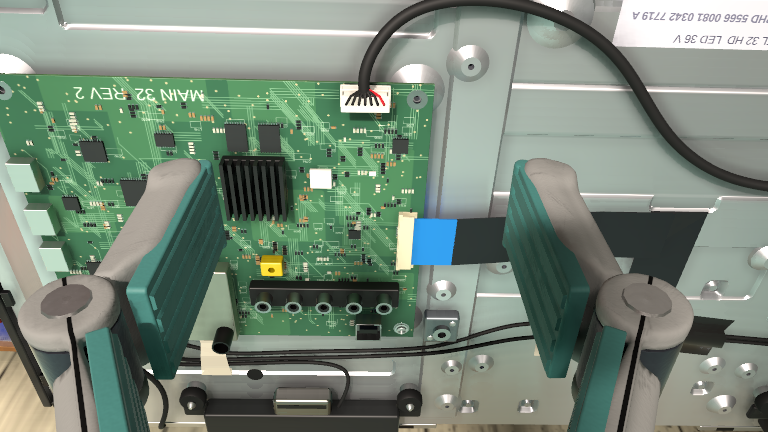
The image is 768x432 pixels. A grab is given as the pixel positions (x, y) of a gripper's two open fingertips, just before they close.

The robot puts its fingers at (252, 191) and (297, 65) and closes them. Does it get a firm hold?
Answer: No

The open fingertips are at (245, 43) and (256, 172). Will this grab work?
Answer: No

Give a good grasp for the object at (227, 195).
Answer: [[201, 185], [310, 186]]

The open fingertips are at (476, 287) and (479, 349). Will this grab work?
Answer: No

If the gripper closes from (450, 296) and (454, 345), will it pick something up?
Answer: Yes

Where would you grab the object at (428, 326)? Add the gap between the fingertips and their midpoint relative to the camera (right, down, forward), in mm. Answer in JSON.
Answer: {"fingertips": [[435, 357], [446, 284]], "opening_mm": 59, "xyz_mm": [33, 61, 342]}

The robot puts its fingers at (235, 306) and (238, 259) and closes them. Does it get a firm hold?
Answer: No

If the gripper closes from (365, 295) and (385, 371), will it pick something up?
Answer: No

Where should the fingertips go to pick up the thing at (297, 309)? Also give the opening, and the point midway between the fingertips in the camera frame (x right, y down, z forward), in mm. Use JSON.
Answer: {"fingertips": [[323, 267], [326, 316]], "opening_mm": 35, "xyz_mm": [-31, 41, 314]}

